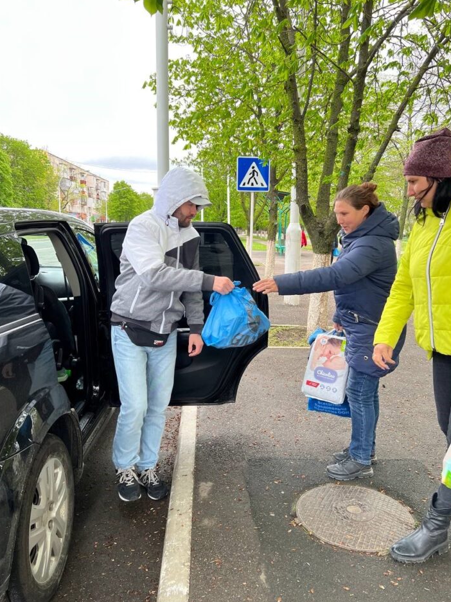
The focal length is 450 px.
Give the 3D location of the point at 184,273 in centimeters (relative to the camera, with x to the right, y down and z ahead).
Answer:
(-23, -15, 246)

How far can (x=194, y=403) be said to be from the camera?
319 centimetres

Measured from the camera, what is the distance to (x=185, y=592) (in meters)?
2.08

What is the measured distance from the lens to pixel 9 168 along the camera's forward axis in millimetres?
51042

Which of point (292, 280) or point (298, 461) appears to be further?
point (298, 461)

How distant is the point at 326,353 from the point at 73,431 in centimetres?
178

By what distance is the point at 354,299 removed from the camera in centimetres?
287

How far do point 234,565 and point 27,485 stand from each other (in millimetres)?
1132

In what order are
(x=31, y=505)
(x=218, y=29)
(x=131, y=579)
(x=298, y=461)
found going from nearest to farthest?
(x=31, y=505)
(x=131, y=579)
(x=298, y=461)
(x=218, y=29)

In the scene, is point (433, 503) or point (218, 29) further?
point (218, 29)

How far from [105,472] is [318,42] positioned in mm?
6251

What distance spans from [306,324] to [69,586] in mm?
6586

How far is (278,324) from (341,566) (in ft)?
19.7

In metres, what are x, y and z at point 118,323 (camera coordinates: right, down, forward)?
(-0.63, 0.13, 2.66)

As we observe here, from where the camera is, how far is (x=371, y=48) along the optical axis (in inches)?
221

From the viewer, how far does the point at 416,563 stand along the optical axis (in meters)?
2.28

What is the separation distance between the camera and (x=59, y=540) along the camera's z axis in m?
2.11

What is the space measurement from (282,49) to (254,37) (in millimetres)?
651

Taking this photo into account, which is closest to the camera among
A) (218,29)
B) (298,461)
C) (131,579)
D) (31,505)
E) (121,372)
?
(31,505)

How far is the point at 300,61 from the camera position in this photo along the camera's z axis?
5.63m

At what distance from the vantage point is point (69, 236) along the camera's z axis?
10.3 feet

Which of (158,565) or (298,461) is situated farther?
(298,461)

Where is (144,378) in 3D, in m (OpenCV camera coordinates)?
(-0.49, 0.47, 2.73)
